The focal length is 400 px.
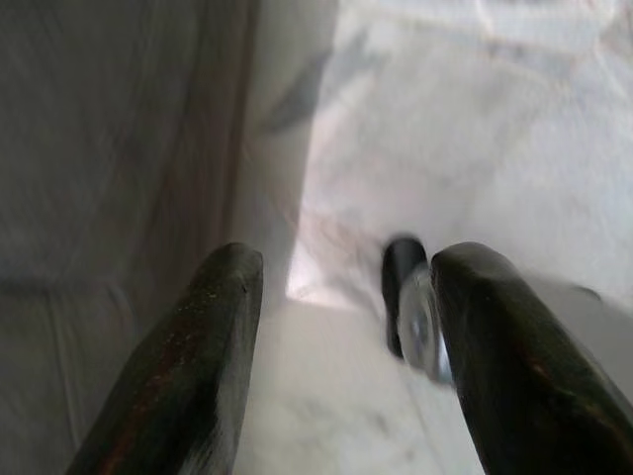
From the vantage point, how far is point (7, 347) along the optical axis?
0.237m

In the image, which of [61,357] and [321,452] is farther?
[321,452]

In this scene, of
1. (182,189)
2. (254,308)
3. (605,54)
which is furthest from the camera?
(605,54)

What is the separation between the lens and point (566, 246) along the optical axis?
0.605m

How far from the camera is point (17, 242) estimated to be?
23.7cm

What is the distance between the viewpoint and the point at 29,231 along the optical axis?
0.237 metres

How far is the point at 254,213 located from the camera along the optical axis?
644 millimetres

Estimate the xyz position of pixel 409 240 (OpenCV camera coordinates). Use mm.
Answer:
(139, 8, 623)

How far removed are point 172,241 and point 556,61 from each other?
2.007 feet

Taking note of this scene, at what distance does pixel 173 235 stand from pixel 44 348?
0.362 ft

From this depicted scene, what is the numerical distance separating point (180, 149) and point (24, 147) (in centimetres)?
9.5

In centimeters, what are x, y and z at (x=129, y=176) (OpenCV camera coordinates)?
(-12.4, -3.8, 26.1)

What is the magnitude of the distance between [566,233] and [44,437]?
2.166 feet

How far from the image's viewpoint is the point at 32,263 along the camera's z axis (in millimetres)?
241

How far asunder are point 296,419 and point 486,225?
16.86 inches

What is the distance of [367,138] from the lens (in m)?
0.629

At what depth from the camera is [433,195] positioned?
2.034 ft

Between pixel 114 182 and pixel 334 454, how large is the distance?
571 mm

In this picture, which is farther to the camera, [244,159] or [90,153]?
[244,159]

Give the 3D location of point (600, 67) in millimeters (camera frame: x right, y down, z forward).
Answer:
(417, -249, 597)

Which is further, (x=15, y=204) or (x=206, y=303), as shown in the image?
(x=15, y=204)

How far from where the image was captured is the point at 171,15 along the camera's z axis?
260 mm

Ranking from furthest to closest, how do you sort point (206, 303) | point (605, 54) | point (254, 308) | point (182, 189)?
point (605, 54) → point (182, 189) → point (254, 308) → point (206, 303)
